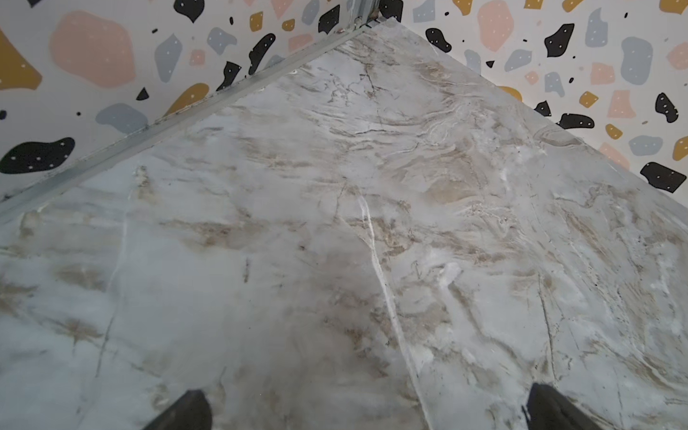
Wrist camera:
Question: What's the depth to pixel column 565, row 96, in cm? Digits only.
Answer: 46.7

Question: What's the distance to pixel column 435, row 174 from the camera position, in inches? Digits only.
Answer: 13.1

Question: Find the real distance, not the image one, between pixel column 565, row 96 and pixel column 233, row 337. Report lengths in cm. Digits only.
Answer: 54.0

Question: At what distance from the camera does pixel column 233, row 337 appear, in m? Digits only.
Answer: 0.203

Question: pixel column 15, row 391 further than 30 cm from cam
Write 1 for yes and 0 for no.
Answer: 0

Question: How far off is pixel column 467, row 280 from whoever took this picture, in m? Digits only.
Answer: 0.264

